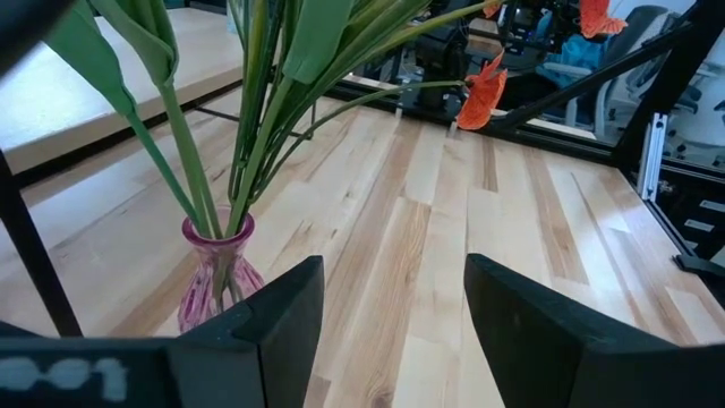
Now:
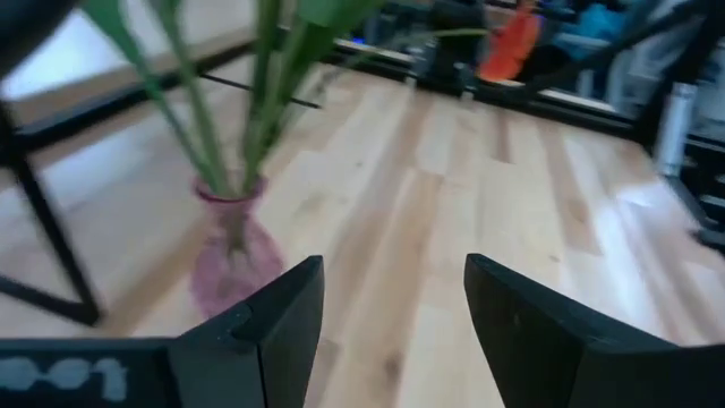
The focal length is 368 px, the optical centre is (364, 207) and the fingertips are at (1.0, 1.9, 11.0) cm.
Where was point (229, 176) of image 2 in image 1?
[219, 216]
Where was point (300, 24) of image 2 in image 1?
[286, 83]
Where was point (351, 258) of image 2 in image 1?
[340, 291]
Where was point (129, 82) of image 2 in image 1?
[122, 126]
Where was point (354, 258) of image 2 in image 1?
[342, 291]
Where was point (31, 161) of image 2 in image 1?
[22, 198]
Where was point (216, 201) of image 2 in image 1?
[205, 242]
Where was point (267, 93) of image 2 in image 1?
[256, 142]
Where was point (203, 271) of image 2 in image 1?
[190, 310]
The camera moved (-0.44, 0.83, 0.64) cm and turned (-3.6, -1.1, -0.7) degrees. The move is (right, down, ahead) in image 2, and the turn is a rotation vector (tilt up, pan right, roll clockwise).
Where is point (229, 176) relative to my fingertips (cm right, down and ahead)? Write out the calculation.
In image 1: (219, 216)
Lens distortion: small
Corrected for the turn = (219, 216) rotated by (3.6, 1.1, 0.7) degrees = (227, 191)
Shift in y = 191 - 176 = 15 px
Pixels from centre = 191 - 207 = -16 px
Depth = (focal length * move down - pixels from centre * move ahead) / shift = (368 * 0.83 - (-16) * 0.64) / 15 = (305.44 - (-10.24)) / 15 = 315.68 / 15 = 21.0 cm
Right of the camera = (x - centre x) * depth / focal length = (229 - 364) * 21.0 / 368 = -7.7 cm
Down from the camera = (y - centre y) * depth / focal length = (176 - 207) * 21.0 / 368 = -1.8 cm
Offset = (right, down, depth) - fingertips = (-7.7, -1.8, 21.0) - (1.0, 1.9, 11.0) = (-8.7, -3.7, 10.0) cm
Would closing now pinch that exact spot? no
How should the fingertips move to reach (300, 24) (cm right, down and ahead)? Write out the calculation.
In image 1: (286, 83)
Lens distortion: small
Corrected for the turn = (286, 83) rotated by (3.6, 1.1, 0.7) degrees = (293, 56)
Shift in y = 56 - 24 = 32 px
Pixels from centre = 56 - 207 = -151 px
Depth = (focal length * move down - pixels from centre * move ahead) / shift = (368 * 0.83 - (-151) * 0.64) / 32 = (305.44 - (-96.64)) / 32 = 402.08 / 32 = 12.6 cm
Right of the camera = (x - centre x) * depth / focal length = (300 - 364) * 12.6 / 368 = -2.2 cm
Down from the camera = (y - centre y) * depth / focal length = (24 - 207) * 12.6 / 368 = -6.3 cm
Offset = (right, down, depth) - fingertips = (-2.2, -6.3, 12.6) - (1.0, 1.9, 11.0) = (-3.2, -8.2, 1.6) cm
Would closing now pinch that exact spot? no
